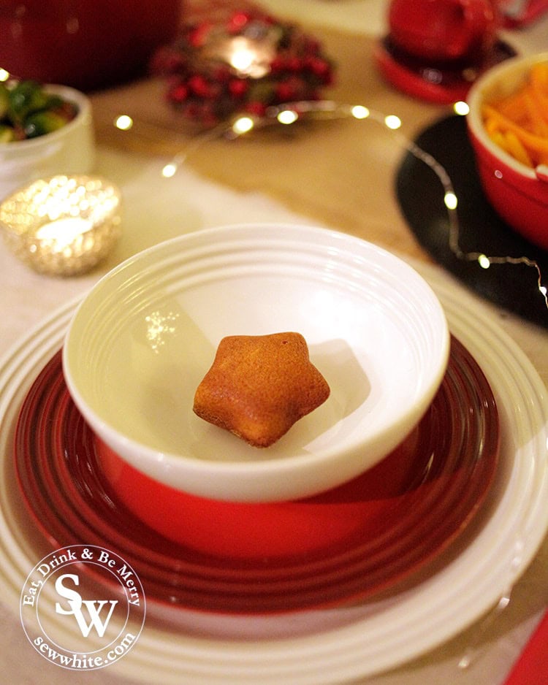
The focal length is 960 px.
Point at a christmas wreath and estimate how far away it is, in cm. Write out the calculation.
Pixel: (240, 66)
Endpoints: (154, 74), (331, 60)
Span in the image = sqrt((331 - 154)^2 + (74 - 60)^2) = 178 px
Actual span ≈ 12.9 cm
Depth = focal length * actual span / span in the image = 960 * 12.9 / 178 = 69.6 cm
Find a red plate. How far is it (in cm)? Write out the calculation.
Pixel: (336, 521)
Endpoints: (33, 513), (482, 499)
Span in the image = sqrt((482 - 33)^2 + (513 - 499)^2) = 449 px
Actual span ≈ 19.1 cm
Depth = focal length * actual span / span in the image = 960 * 19.1 / 449 = 40.8 cm
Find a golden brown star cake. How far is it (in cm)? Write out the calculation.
Pixel: (260, 387)
Endpoints: (193, 407), (316, 368)
Span in the image = sqrt((316 - 193)^2 + (407 - 368)^2) = 129 px
Actual span ≈ 5.9 cm
Depth = focal length * actual span / span in the image = 960 * 5.9 / 129 = 43.9 cm
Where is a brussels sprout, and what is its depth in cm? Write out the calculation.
Pixel: (42, 123)
Endpoints: (25, 128), (65, 118)
Span in the image = sqrt((65 - 25)^2 + (128 - 118)^2) = 41 px
Actual span ≈ 2.6 cm
Depth = focal length * actual span / span in the image = 960 * 2.6 / 41 = 60.9 cm
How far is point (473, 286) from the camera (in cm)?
53.7
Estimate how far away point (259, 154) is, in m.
0.683
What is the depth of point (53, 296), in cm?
55.0
